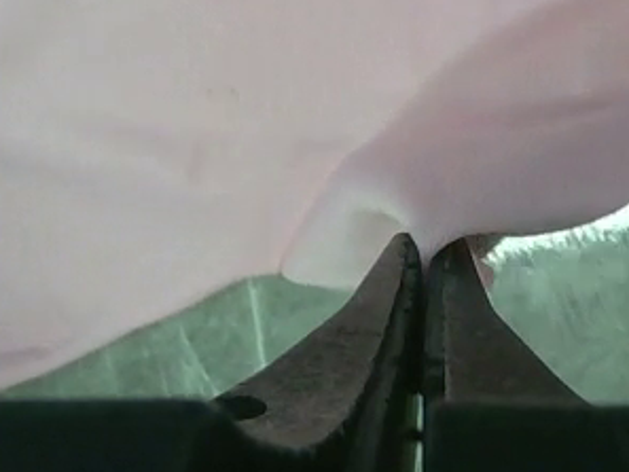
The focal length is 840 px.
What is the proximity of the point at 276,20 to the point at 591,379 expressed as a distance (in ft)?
0.48

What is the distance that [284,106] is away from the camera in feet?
0.88

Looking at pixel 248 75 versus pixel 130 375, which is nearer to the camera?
pixel 248 75

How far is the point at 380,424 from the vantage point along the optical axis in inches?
2.81

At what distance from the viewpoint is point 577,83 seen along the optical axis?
202mm

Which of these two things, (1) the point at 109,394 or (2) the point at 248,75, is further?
(1) the point at 109,394

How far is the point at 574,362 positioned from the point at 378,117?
9.4cm

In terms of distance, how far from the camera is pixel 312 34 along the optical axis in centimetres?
25.4

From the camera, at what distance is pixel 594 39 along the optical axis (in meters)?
0.20

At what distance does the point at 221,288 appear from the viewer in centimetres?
31.7

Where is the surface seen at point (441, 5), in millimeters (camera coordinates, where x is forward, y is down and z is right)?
(224, -64, 35)

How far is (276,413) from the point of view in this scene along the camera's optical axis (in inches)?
2.99

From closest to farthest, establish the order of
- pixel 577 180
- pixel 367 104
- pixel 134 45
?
pixel 577 180 < pixel 367 104 < pixel 134 45

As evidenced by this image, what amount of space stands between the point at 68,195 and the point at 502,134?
0.636 ft

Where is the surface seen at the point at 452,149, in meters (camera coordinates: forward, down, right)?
(0.224, -0.024, 0.038)

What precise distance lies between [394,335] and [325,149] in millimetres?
172

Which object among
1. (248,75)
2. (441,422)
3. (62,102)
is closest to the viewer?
(441,422)

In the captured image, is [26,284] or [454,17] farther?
[26,284]

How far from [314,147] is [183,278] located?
0.09 meters

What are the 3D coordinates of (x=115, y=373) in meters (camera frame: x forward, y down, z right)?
(0.371, 0.056, -0.080)

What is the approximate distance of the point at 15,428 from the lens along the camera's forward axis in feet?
0.12

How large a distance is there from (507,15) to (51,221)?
21.8cm

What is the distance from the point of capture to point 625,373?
0.24 meters
